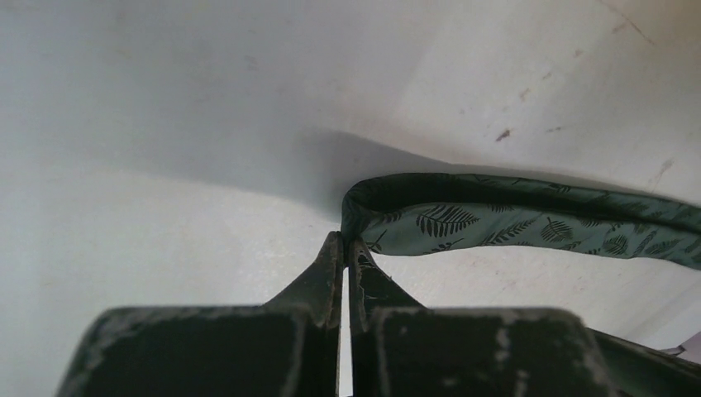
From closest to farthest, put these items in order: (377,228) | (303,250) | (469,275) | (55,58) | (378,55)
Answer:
(55,58)
(378,55)
(377,228)
(303,250)
(469,275)

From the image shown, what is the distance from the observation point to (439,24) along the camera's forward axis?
12.3cm

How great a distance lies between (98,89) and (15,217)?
0.182ft

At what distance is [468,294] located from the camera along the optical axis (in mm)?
254

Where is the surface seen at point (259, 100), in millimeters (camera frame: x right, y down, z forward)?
(-31, -33, 119)

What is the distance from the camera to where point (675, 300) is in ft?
1.51

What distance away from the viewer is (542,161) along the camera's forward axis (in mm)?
189

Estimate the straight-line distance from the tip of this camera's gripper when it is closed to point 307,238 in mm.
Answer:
25

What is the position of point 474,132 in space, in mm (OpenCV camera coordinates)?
(55, -30, 160)

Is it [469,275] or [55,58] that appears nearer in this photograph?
[55,58]

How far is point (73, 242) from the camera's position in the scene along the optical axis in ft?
0.42

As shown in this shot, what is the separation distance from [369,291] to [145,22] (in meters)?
0.09

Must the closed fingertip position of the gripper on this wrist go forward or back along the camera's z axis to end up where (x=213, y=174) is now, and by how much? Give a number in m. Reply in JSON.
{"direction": "back", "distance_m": 0.019}

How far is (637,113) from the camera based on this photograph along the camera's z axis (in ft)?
0.62

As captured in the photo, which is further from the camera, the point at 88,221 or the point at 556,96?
the point at 556,96

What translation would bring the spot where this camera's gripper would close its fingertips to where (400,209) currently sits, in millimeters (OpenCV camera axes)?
(23, -13, 3)

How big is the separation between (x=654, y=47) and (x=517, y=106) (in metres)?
0.07

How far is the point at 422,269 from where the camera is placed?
215 mm

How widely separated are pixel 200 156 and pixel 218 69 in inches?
1.26

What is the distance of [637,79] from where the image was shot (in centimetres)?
17.3

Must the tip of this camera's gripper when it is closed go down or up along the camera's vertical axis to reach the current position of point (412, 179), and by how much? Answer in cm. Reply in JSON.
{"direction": "up", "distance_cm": 2.7}

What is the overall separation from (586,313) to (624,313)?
0.10 m

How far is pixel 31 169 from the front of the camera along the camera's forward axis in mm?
109

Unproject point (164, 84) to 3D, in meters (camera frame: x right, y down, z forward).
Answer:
(-0.057, -0.035, 0.106)

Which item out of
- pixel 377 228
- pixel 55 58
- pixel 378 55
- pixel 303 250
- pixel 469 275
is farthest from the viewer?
pixel 469 275

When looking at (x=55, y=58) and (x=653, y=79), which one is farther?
(x=653, y=79)
